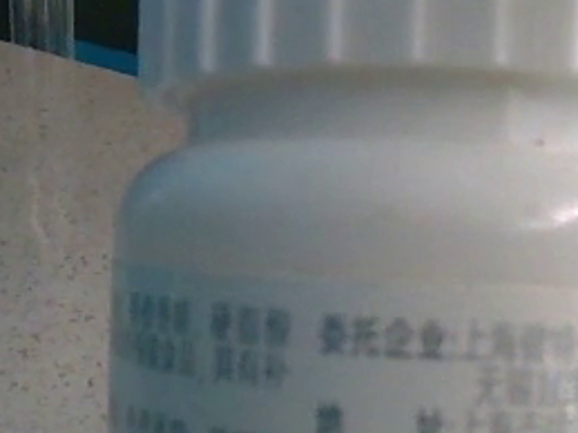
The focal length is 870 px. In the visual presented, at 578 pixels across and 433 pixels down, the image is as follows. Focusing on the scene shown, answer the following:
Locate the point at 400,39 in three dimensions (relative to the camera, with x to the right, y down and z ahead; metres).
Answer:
(0.006, -0.009, 0.046)

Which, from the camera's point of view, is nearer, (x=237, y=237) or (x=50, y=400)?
(x=237, y=237)

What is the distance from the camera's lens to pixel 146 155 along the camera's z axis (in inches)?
22.80

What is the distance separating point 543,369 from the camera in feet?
0.142

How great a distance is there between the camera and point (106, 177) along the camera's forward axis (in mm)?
544

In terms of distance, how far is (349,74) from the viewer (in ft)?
0.154

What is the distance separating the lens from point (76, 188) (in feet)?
1.732

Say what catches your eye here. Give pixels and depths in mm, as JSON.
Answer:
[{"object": "white bottle", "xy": [413, 416], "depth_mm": 43}]

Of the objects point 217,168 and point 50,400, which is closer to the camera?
point 217,168

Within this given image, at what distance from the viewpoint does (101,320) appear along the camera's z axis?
415mm

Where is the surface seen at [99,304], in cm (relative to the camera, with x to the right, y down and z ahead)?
(-9.0, 4.3, 42.6)

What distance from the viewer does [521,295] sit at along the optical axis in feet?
0.141

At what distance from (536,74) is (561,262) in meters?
0.010

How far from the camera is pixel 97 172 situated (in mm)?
549

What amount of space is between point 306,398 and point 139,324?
0.013 m
